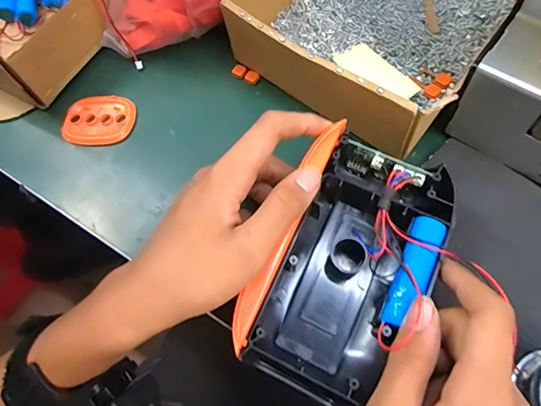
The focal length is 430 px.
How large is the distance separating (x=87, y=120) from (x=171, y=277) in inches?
8.10

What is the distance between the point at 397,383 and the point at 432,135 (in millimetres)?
185

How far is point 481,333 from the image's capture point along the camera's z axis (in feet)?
0.697

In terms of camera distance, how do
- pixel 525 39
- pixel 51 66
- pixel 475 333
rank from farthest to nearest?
pixel 51 66 > pixel 525 39 > pixel 475 333

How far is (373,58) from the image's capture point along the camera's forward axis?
347 mm

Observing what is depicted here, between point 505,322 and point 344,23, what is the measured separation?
27.1cm

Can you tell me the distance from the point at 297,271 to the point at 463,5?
28.0 centimetres

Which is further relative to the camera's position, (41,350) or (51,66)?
(51,66)

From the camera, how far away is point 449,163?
32.3 centimetres

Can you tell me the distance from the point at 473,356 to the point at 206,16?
1.053 ft

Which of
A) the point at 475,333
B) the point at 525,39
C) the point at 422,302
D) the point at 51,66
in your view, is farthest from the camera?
the point at 51,66

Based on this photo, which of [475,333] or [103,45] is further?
[103,45]

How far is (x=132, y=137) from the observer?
19.54 inches

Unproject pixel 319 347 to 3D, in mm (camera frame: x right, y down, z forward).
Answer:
(29, 86, 271)

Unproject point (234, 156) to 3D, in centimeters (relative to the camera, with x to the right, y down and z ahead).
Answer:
(-2.1, -2.8, 24.3)

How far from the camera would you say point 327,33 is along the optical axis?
0.358 m

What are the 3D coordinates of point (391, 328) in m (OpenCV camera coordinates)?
(0.066, 0.067, 0.244)

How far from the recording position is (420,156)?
325mm

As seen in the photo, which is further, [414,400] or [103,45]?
[103,45]

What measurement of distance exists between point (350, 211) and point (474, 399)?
131 mm

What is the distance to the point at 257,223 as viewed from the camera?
0.767 ft

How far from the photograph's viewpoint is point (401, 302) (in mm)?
244

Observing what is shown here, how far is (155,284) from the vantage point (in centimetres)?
23.0
